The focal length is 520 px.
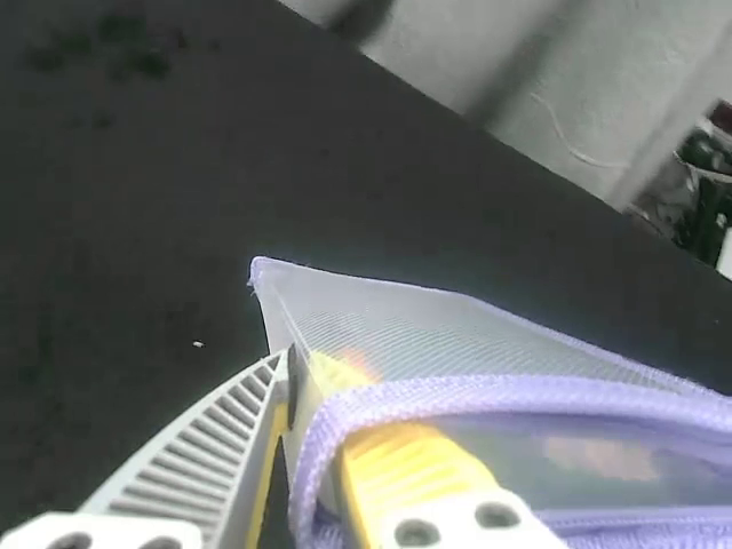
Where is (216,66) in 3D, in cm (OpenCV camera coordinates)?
(-8.9, -13.2, 34.4)

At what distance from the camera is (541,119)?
459mm

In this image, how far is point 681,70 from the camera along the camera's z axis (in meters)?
0.409

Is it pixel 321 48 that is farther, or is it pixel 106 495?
pixel 321 48

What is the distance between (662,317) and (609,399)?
0.271m

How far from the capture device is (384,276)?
31.8 centimetres

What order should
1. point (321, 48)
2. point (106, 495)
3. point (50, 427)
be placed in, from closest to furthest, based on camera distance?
1. point (106, 495)
2. point (50, 427)
3. point (321, 48)

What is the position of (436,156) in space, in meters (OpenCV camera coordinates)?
(0.057, -0.075, 0.352)

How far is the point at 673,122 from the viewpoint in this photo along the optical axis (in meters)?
0.440

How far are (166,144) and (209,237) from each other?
0.067 m

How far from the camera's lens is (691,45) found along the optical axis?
393 millimetres

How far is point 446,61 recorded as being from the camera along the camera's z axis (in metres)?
0.440

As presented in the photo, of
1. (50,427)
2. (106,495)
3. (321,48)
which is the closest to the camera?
(106,495)

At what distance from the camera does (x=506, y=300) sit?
32.7 centimetres

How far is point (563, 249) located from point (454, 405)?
10.76 inches

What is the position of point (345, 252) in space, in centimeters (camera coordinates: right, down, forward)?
(-0.4, -0.9, 31.8)

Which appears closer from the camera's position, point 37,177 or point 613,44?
point 37,177

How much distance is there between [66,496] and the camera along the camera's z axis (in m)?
0.251

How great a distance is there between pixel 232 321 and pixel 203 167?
99 mm

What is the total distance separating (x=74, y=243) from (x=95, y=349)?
6.2 centimetres

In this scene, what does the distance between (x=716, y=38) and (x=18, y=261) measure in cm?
49.1

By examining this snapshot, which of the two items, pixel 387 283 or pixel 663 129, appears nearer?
pixel 387 283

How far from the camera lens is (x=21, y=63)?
321 millimetres
